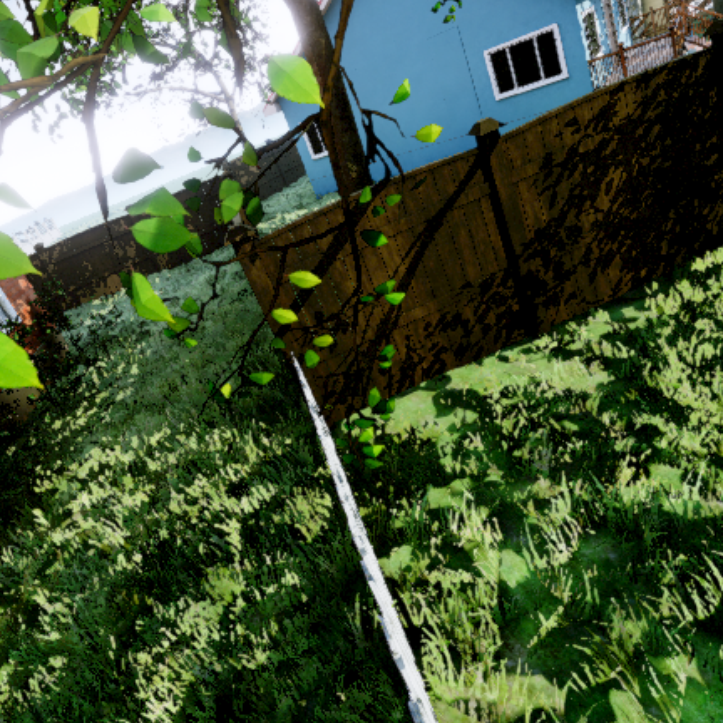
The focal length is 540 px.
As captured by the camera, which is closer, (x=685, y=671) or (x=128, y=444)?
(x=685, y=671)

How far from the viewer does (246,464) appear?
6110 millimetres

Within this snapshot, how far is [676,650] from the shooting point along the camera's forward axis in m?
3.31

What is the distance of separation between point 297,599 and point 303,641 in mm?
418

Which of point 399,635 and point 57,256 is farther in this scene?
point 57,256

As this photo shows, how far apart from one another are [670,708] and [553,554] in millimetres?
1147

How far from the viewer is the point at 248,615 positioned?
14.7ft

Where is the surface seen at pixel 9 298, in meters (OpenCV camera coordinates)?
(-7.71, -1.40, 11.21)

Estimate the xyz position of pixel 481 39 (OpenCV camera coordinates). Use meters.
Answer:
(3.35, -9.08, 14.24)

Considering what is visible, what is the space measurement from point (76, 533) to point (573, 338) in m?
6.03

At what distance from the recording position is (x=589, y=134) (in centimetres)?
576

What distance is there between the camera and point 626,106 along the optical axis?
5.73 meters

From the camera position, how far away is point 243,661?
13.2 ft

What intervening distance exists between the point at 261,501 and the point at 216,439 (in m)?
1.56

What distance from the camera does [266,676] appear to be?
13.1ft

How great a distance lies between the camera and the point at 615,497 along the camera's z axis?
166 inches

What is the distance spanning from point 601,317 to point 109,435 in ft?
22.9

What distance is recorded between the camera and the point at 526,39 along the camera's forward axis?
1378 cm

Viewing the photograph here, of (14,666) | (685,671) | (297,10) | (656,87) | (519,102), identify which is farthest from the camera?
(519,102)

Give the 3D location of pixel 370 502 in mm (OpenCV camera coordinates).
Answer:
(64, 1170, 4749)

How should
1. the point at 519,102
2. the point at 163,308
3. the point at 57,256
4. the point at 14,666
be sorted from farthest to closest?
the point at 57,256 → the point at 519,102 → the point at 14,666 → the point at 163,308

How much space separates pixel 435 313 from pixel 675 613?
357 cm

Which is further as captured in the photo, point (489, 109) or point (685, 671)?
point (489, 109)
